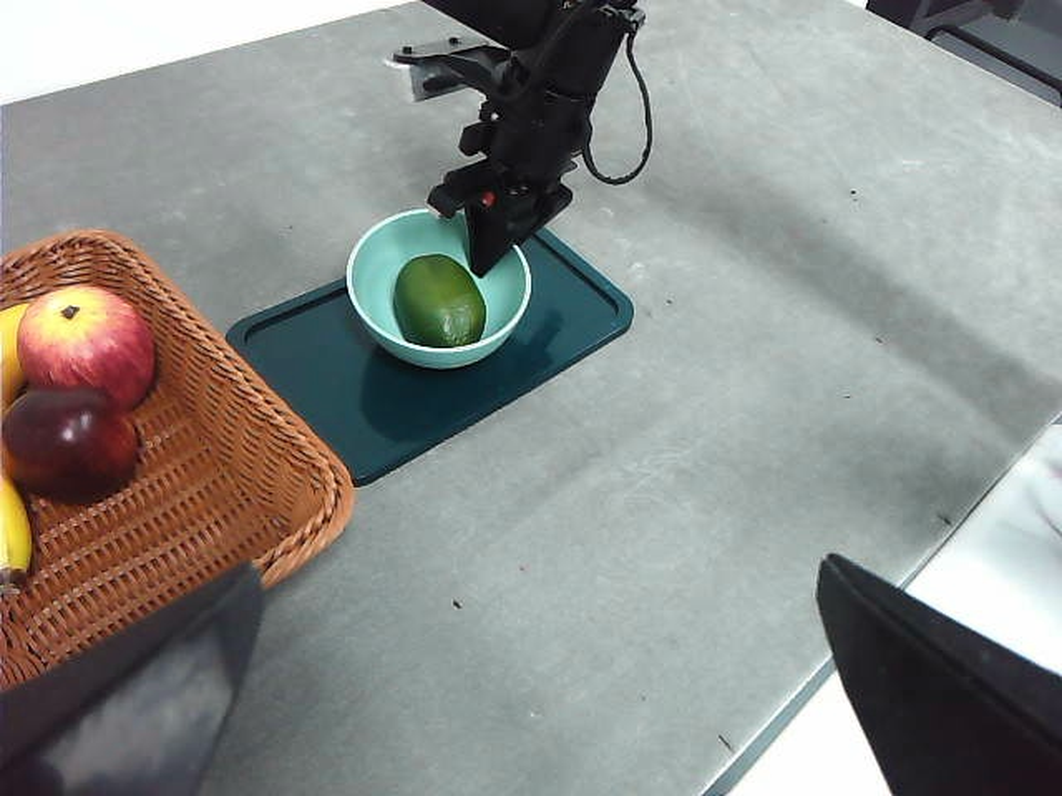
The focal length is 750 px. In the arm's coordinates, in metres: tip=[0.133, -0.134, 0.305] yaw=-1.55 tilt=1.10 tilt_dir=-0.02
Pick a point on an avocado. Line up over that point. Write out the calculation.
Avocado: pixel (440, 299)
Spot straight below the gripper: below the image
Error right in the image ≈ -0.051 m
Error up in the image ≈ 0.320 m
Image right, in the arm's axes = (cos(yaw), sin(yaw)) = (cos(-1.55), sin(-1.55)) = (0.021, -1.000)
Image up, in the arm's axes = (-sin(yaw), cos(yaw)) = (1.000, 0.021)
Move = error right * image right + error up * image up = -0.051 * (0.021, -1.000) + 0.320 * (1.000, 0.021) = (0.319, 0.058) m
Goal = tip + move = (0.133, -0.134) + (0.319, 0.058) = (0.452, -0.076) m
Distance to move = sqrt(0.319^2 + 0.058^2) = 0.324 m
Lined up already (within 0.02 m)? 0.324 >= 0.02, so no
